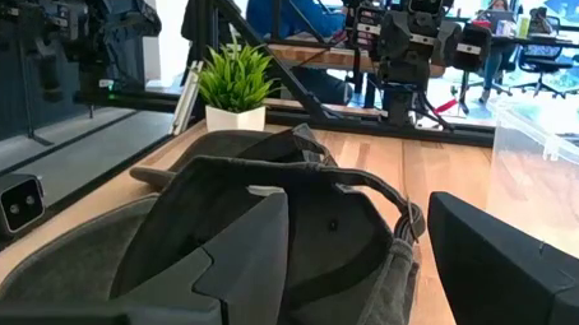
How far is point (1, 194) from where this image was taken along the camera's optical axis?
0.406 metres

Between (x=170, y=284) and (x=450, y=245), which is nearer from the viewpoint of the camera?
(x=170, y=284)

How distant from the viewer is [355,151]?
68.1 centimetres

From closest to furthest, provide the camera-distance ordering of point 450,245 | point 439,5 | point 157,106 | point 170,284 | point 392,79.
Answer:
point 170,284 < point 450,245 < point 439,5 < point 392,79 < point 157,106

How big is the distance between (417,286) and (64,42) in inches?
30.19

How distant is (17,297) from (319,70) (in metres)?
1.810

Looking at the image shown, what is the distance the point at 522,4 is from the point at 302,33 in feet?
9.519

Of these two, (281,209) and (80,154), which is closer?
(281,209)

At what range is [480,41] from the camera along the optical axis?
21.66 inches

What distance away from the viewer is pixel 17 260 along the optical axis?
0.394 meters

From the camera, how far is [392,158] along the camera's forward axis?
65.7 centimetres

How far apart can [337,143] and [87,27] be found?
515 mm

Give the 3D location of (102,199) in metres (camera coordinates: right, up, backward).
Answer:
(-0.215, -0.042, -0.503)

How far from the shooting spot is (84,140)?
10.404 ft

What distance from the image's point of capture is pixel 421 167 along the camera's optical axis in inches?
24.70

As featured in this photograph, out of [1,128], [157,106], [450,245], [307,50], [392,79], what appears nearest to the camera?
[450,245]

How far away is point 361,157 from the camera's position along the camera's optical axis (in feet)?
2.159

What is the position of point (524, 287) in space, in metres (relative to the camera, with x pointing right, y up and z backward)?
(0.037, -0.019, -0.061)

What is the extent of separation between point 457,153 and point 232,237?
0.674 m

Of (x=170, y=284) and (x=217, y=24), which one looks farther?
(x=217, y=24)

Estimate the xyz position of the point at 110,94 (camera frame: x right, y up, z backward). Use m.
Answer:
(-0.362, 0.138, -0.873)

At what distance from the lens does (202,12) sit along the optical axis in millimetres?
754

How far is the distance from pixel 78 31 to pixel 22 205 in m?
0.473
